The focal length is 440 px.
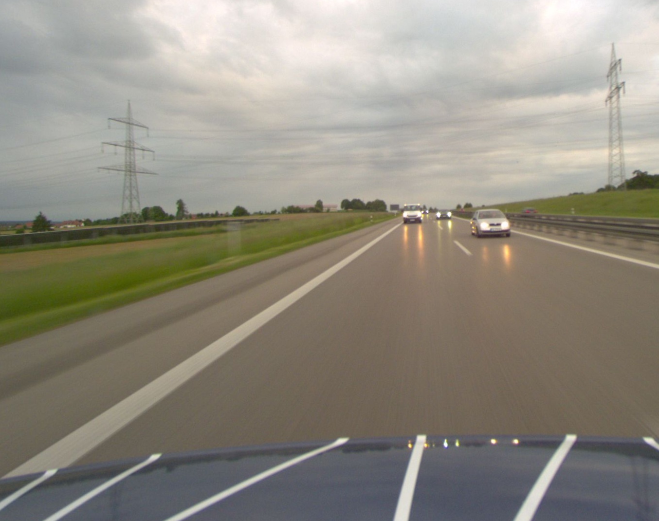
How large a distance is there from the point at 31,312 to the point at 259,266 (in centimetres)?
624

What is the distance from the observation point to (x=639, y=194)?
57236mm

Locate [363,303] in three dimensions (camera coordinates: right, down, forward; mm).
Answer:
(684, 767, 8124)

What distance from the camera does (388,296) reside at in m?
8.56

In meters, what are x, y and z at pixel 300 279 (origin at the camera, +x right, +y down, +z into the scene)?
(-0.60, 0.45, 11.57)

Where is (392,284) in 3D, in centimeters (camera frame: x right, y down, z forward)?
(148, 53, 996)

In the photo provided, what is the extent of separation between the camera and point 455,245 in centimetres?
1813

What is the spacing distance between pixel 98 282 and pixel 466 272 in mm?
9893

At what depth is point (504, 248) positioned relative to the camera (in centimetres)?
1594

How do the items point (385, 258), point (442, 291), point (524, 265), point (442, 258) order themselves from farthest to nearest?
point (385, 258)
point (442, 258)
point (524, 265)
point (442, 291)

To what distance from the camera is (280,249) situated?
817 inches

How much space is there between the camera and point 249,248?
21.6 metres

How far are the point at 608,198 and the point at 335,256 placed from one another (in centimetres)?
6470

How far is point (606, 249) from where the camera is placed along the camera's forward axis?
14187 mm

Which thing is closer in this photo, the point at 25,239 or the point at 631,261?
the point at 631,261

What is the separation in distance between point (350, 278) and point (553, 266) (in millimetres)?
5348

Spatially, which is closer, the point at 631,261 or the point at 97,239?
the point at 631,261

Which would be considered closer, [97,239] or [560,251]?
[560,251]

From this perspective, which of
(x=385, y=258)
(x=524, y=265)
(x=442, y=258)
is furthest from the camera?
(x=385, y=258)

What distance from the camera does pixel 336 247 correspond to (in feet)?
67.6

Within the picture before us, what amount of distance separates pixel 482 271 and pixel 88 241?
68992 mm

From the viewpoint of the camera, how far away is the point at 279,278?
1186 cm

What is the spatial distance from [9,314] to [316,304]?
5.47m
